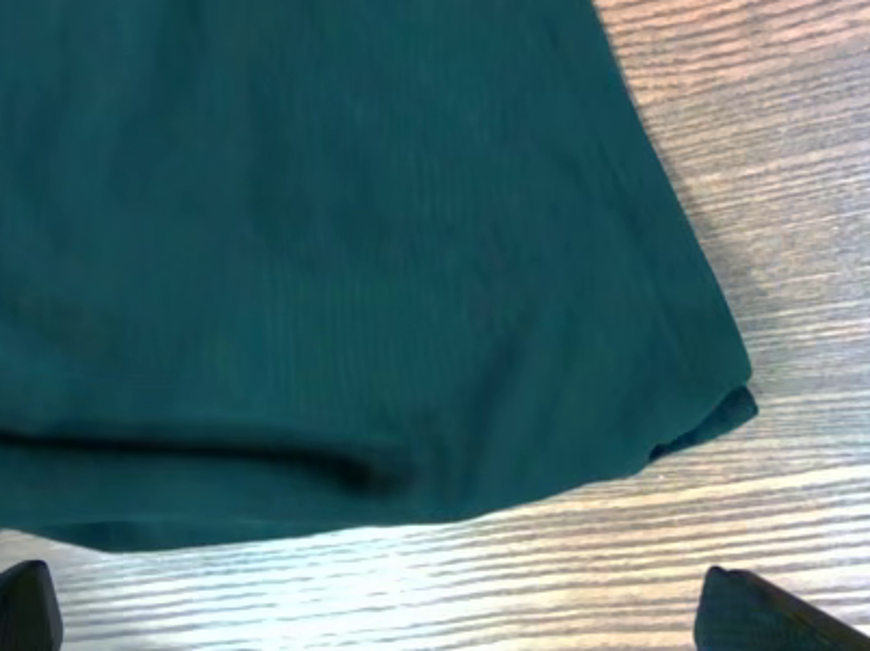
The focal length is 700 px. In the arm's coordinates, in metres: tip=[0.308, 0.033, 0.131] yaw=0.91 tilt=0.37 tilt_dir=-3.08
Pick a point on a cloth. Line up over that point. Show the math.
Cloth: pixel (206, 258)
Where the gripper would land: (503, 385)
Offset right in the image ≈ -0.108 m
Offset up in the image ≈ 0.040 m
Image right, in the arm's axes = (cos(yaw), sin(yaw)) = (cos(0.91), sin(0.91)) = (0.614, 0.790)
Image up, in the arm's axes = (-sin(yaw), cos(yaw)) = (-0.790, 0.614)
Move = offset right × image right + offset up × image up = -0.108 × (0.614, 0.790) + 0.040 × (-0.790, 0.614) = (-0.098, -0.061) m
Goal = tip + move = (0.308, 0.033) + (-0.098, -0.061) = (0.210, -0.028) m
Distance to move = √((-0.098)² + (-0.061)²) = 0.115 m
Lined up already (within 0.02 m)? 0.115 ≥ 0.02, so no
